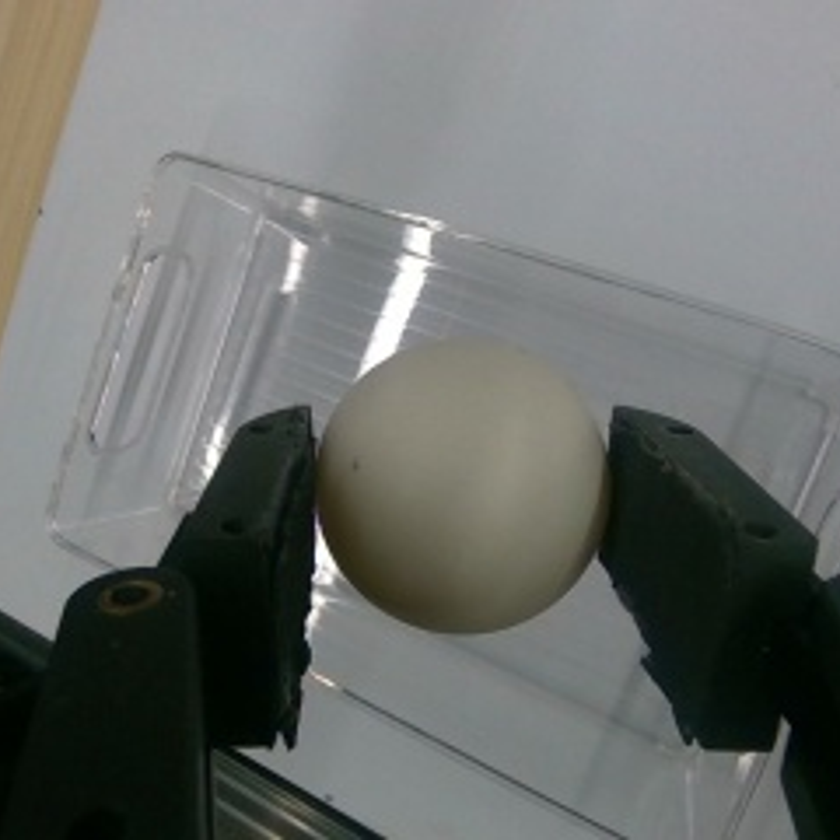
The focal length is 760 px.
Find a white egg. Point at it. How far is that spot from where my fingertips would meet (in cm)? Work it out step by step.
Where the fingertips would meet: at (464, 463), depth ≈ 11.2 cm
White egg: at (463, 453), depth ≈ 9.3 cm
Ahead = object depth − fingertip depth = 9.3 − 11.2 = -1.9 cm
Right of the fingertips ≈ -0.2 cm
Down from the fingertips ≈ -0.2 cm
Straight-line distance = √(ahead² + right² + down²) = √((-1.9)² + (-0.2)² + (-0.2)²) = 1.9 cm
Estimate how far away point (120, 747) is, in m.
0.051
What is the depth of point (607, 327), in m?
0.296
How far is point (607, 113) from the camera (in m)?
0.295
